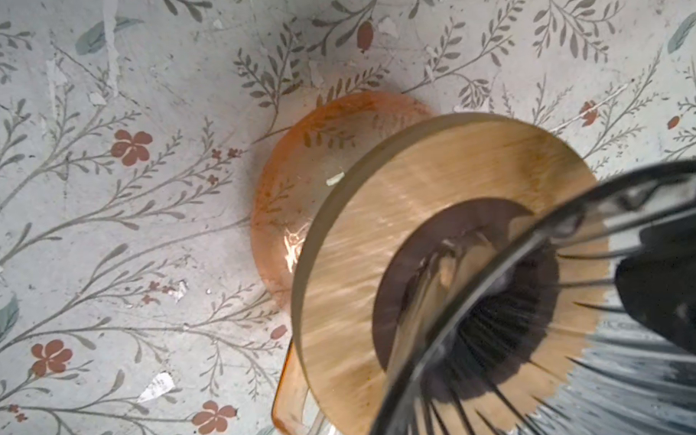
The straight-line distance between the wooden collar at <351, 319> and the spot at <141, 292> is 12 centimeters.
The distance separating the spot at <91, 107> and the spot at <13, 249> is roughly 6 centimeters.
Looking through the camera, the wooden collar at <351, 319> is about 14 centimeters away.
